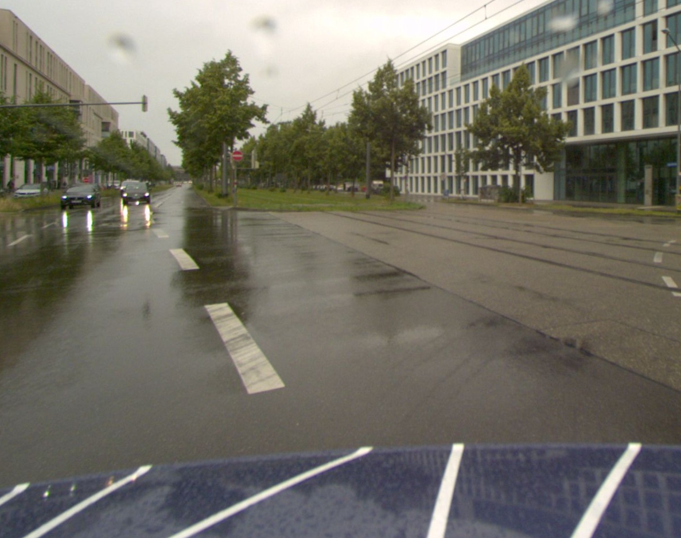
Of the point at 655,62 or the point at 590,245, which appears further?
the point at 655,62

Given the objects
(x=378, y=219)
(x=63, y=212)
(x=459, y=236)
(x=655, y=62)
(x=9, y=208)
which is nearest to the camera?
(x=459, y=236)

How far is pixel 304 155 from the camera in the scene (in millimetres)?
68790

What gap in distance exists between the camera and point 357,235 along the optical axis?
1502 cm

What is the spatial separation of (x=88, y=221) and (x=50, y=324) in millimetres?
32247

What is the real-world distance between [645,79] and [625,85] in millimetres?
2795

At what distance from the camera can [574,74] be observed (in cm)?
4964

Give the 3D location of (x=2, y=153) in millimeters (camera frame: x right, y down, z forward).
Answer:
(-18375, -6860, 33962)

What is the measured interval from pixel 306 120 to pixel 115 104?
36696 mm

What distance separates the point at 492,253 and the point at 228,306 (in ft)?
18.7

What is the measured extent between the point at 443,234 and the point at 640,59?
3955 cm

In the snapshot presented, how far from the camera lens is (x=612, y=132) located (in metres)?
45.0

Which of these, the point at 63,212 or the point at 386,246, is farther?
the point at 63,212

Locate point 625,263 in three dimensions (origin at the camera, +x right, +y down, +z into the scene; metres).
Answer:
(5.52, -0.02, 9.29)

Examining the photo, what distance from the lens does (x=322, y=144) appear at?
57.7m

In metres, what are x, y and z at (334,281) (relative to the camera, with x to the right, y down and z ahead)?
(-0.01, 0.18, 8.74)

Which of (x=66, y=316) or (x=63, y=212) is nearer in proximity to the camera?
(x=66, y=316)

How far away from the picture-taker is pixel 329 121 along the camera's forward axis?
65660 millimetres

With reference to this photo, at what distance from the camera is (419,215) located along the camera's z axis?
76.0ft

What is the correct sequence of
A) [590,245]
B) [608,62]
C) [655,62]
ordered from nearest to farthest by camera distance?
[590,245] → [655,62] → [608,62]

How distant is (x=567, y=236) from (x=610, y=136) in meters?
38.7

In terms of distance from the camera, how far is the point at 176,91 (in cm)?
4328

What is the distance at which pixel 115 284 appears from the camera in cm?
937
